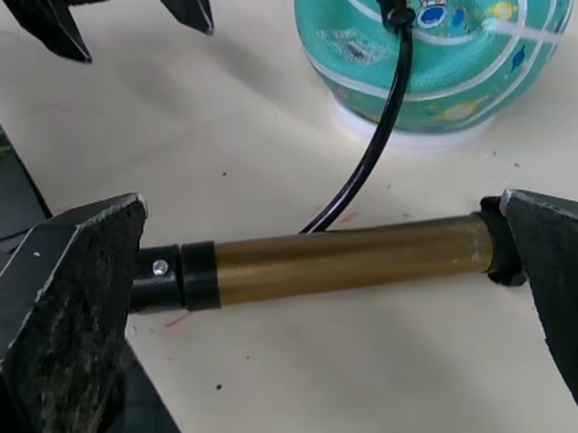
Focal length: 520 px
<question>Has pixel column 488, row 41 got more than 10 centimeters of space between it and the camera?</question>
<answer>Yes</answer>
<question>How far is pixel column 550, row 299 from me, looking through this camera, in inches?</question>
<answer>3.5 inches.</answer>
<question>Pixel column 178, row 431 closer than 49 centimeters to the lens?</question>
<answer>Yes</answer>
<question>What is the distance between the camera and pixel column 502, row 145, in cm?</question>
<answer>Estimated at 32.9 centimeters.</answer>
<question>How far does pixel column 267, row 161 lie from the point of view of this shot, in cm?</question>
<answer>It's roughly 33.6 centimeters from the lens.</answer>
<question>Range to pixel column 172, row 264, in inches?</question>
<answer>About 9.4 inches from the camera.</answer>
